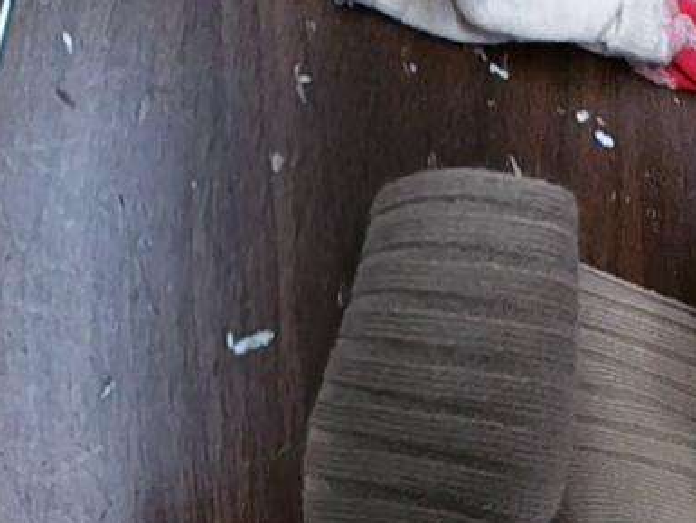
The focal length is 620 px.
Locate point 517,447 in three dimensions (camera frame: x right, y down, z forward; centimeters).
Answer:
(2.1, 2.4, 7.4)

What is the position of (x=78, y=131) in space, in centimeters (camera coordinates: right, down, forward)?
(-4.8, -2.3, 10.1)

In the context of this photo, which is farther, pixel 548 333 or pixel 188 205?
pixel 188 205

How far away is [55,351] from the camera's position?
97 millimetres

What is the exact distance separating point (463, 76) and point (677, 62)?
0.176 feet

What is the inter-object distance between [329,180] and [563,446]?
0.198 ft

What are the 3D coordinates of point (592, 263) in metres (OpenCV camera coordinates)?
(0.050, 0.000, 0.118)

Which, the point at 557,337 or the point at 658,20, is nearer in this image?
the point at 557,337

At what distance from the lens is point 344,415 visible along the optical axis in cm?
7.9

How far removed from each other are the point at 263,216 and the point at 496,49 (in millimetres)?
59

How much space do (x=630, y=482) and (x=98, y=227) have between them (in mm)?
111

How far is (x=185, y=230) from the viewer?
10.3cm

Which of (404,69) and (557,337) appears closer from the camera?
(557,337)

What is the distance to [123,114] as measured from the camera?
0.102m

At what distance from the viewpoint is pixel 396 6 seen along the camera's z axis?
0.110 m

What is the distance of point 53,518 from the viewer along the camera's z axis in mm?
94

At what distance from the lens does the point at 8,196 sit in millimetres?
97

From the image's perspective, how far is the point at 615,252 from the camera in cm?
12.0

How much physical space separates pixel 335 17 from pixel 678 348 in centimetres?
9.7

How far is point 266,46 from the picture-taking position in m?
0.109

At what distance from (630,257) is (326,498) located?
0.272 ft
